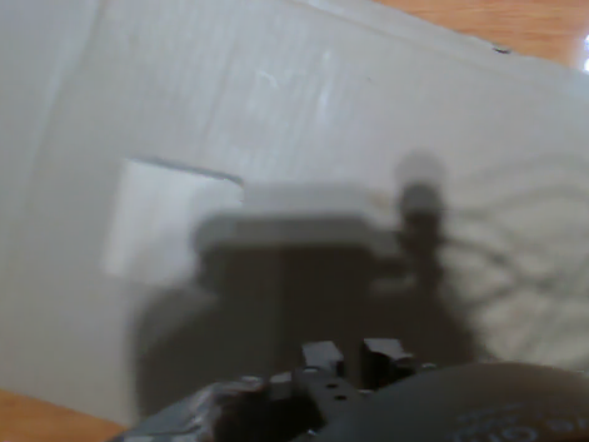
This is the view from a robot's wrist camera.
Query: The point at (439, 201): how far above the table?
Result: Its height is 0.000 metres.
